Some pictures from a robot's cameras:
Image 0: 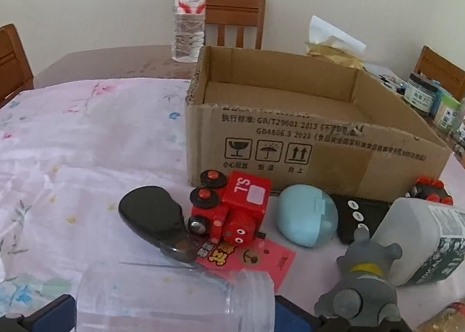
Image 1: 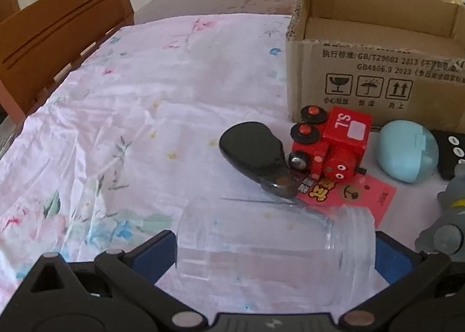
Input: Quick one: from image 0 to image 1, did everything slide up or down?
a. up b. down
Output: a
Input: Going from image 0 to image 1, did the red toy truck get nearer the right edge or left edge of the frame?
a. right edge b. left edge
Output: a
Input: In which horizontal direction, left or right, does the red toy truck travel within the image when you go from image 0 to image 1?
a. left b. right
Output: b
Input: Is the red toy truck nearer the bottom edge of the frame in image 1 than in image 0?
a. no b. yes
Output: a
